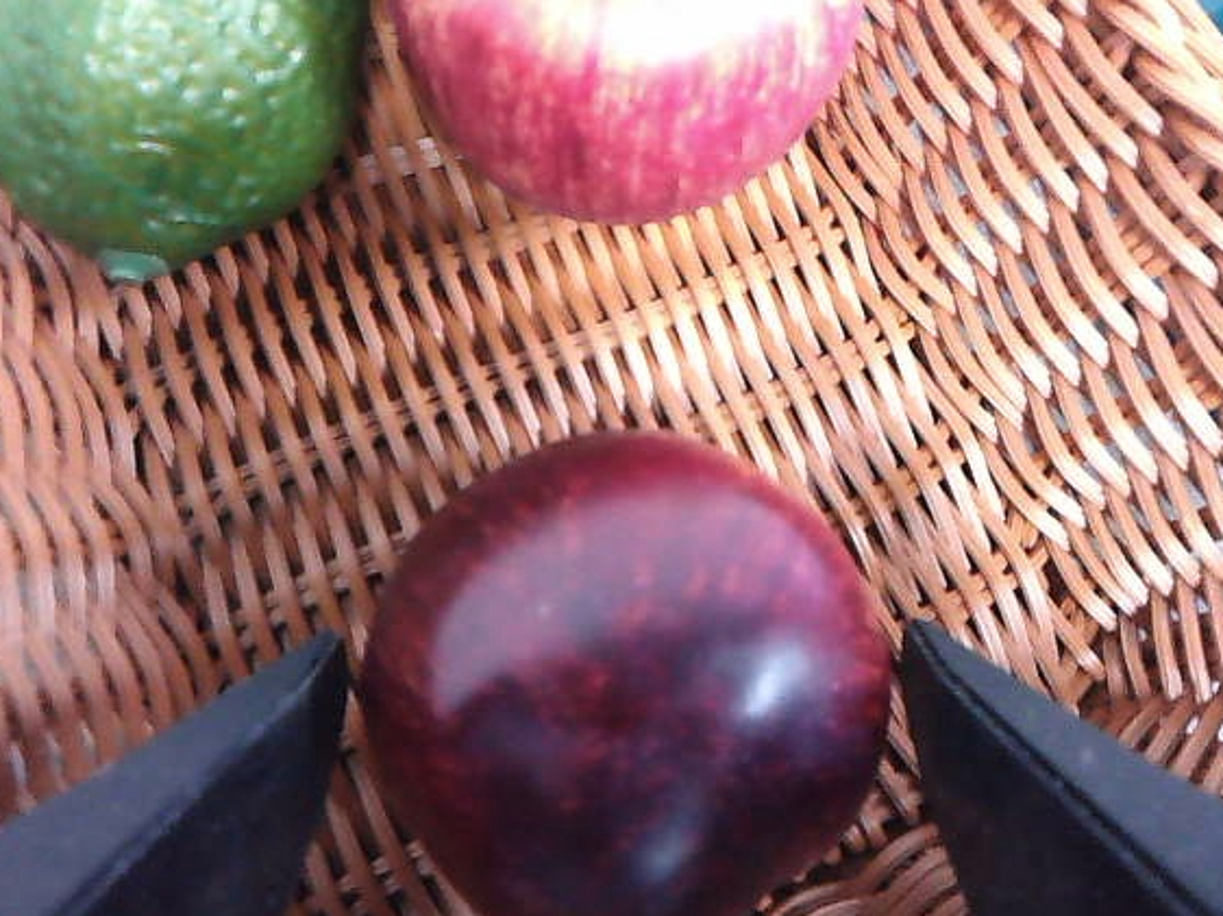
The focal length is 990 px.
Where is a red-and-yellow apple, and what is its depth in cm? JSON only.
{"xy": [612, 44], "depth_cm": 11.7}
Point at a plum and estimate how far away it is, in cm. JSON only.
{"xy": [625, 690], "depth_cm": 9.8}
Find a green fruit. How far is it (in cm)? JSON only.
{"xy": [144, 59], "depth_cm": 12.6}
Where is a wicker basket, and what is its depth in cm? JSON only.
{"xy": [960, 331], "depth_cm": 17.0}
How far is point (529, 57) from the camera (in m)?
0.119
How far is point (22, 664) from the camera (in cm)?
12.6
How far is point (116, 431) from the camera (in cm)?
15.6
